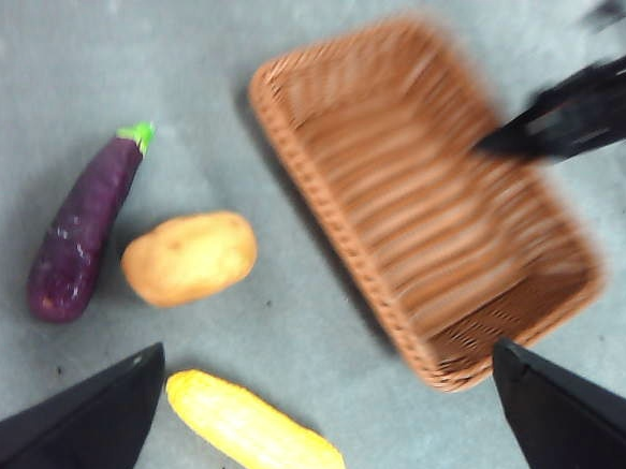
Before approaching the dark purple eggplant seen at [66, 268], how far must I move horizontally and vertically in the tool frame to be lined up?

16.5 cm to the left; 4.1 cm down

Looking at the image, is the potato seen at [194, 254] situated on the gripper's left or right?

left

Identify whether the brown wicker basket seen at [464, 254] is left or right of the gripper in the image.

right

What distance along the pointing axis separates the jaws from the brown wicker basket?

31.6 cm

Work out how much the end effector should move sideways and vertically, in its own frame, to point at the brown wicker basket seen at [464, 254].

12.6 cm to the right; 8.6 cm down

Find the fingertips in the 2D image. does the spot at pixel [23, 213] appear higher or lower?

higher

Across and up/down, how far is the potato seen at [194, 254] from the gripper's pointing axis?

8.9 cm to the left; 3.8 cm down

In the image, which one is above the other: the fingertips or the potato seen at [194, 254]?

the potato seen at [194, 254]

